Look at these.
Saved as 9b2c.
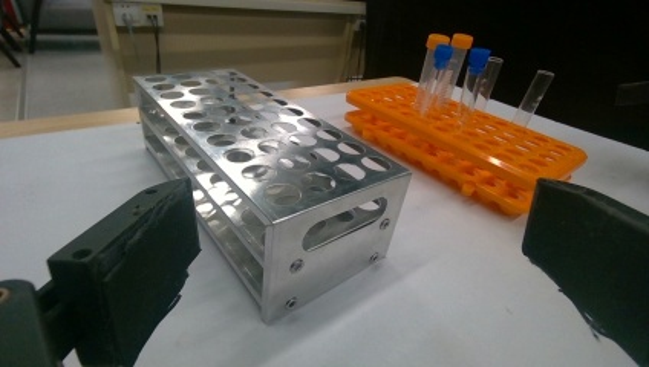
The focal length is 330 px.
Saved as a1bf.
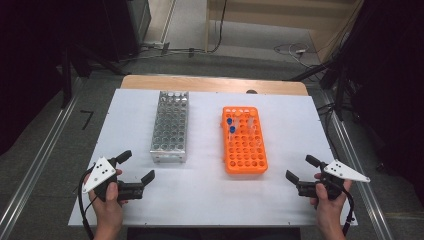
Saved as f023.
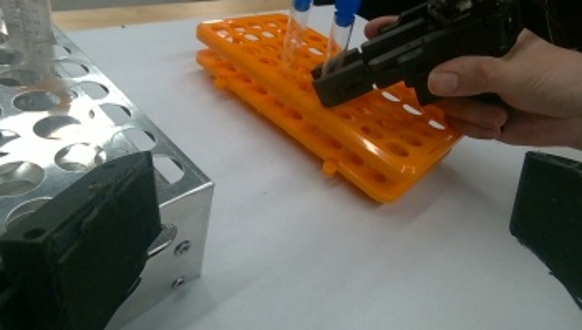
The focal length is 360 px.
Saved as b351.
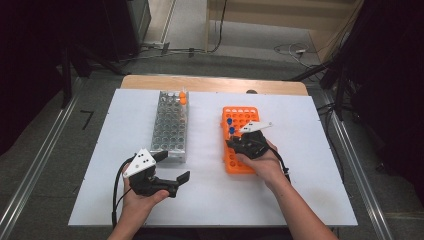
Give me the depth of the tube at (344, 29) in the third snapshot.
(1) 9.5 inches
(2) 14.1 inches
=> 1
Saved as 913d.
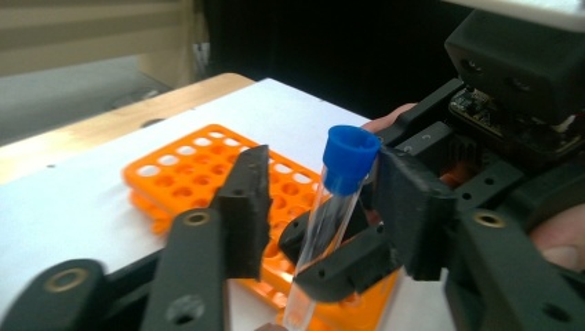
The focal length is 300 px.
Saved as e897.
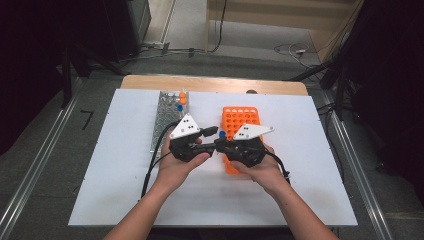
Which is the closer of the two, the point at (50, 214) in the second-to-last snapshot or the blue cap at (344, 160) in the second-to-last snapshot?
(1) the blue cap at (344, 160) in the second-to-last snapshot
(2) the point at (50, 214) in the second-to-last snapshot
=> 1
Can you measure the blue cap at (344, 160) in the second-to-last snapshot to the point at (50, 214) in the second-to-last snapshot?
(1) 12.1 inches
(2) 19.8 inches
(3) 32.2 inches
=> 1
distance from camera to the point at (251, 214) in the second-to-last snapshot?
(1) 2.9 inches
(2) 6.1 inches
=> 1
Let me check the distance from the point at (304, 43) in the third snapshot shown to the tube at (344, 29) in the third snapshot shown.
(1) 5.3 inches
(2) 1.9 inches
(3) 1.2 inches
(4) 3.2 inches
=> 1
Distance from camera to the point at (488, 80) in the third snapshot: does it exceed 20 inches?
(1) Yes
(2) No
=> 2
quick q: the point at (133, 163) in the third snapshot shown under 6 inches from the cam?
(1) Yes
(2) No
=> 1
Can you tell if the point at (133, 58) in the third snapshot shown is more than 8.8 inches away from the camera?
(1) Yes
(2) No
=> 1
